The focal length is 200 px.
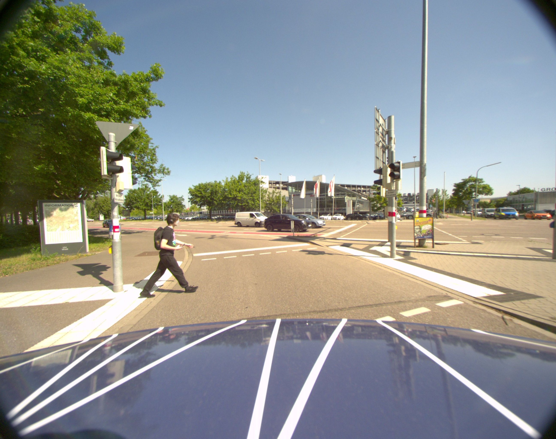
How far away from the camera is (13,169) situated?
24.9 ft

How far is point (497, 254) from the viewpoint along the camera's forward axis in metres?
7.04

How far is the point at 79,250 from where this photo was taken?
851 cm

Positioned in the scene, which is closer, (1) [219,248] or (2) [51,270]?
(2) [51,270]

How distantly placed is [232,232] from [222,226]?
9.83 m

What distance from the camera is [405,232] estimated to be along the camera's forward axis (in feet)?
49.3

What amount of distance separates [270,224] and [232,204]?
108 ft

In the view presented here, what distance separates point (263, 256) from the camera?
27.7ft

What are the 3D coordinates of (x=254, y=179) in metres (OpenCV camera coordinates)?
(-6.55, -11.22, 51.38)

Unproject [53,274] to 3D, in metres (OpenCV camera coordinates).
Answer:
(-6.89, 1.62, 5.97)

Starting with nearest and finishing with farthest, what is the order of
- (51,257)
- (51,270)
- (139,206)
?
(51,270), (51,257), (139,206)

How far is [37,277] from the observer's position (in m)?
5.66

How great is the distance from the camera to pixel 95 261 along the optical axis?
7840 millimetres

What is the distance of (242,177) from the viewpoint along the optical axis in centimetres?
4994

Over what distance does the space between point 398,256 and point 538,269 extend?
128 inches

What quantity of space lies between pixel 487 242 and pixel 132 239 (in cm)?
2377

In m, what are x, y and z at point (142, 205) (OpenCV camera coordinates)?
(-52.25, -6.15, 74.81)

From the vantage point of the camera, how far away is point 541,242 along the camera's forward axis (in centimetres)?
939

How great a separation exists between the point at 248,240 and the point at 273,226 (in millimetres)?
4805

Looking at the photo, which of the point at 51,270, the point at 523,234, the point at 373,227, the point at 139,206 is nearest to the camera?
the point at 51,270

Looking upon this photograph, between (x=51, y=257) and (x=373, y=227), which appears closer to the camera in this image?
(x=51, y=257)

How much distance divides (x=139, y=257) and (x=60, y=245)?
317 cm

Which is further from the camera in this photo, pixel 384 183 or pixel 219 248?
pixel 219 248
